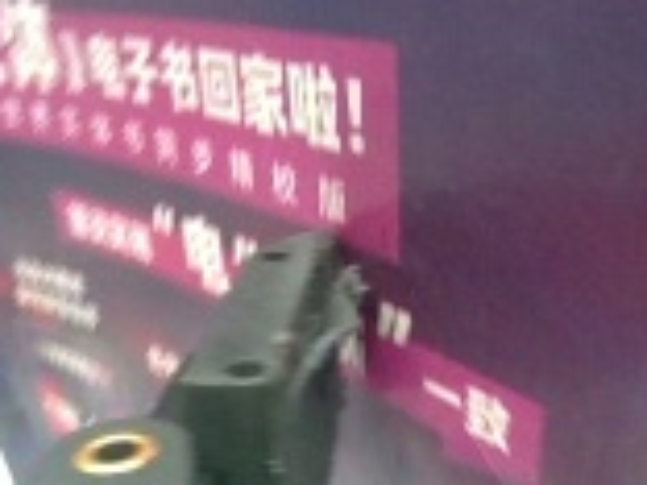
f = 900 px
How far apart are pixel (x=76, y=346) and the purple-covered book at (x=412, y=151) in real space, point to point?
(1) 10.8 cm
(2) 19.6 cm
(1) 10.8 cm
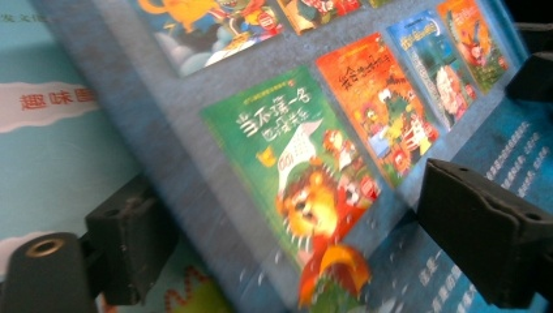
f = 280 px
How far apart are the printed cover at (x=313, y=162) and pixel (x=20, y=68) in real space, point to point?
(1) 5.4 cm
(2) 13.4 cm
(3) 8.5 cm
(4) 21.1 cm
(2) 13.4 cm
